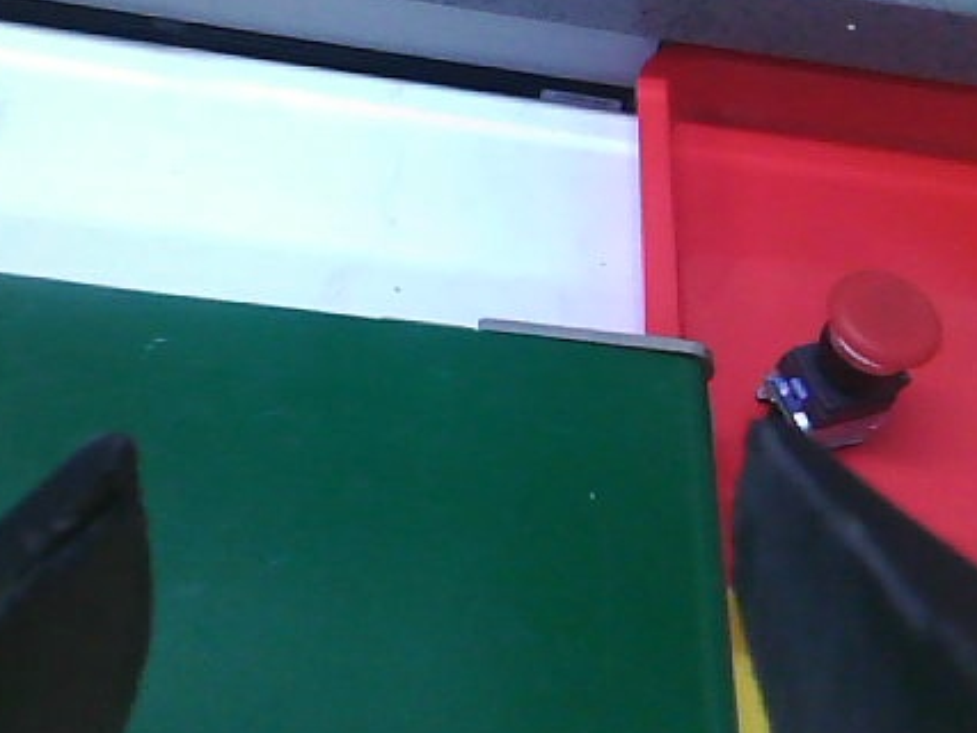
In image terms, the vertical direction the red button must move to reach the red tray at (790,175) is up.
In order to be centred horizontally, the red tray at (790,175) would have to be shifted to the left.
